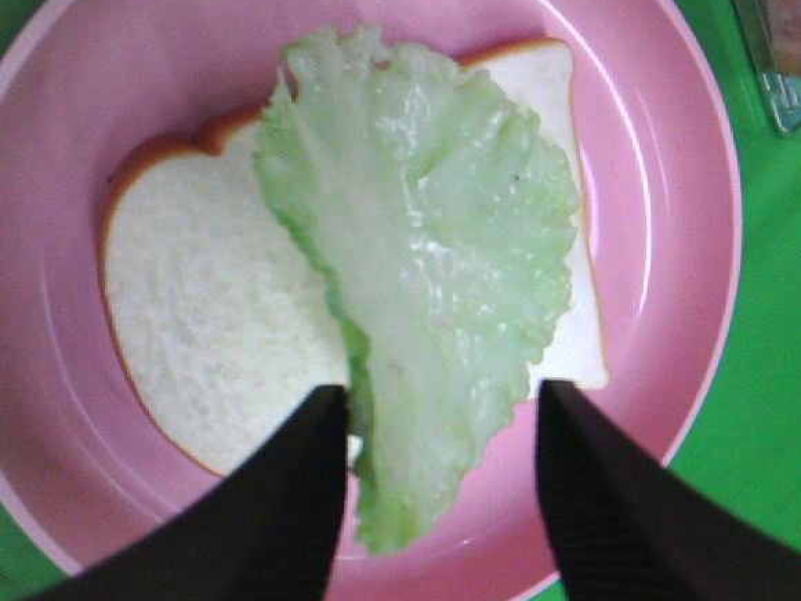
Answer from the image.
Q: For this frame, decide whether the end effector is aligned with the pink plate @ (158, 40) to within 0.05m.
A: No
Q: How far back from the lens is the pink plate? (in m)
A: ~0.16m
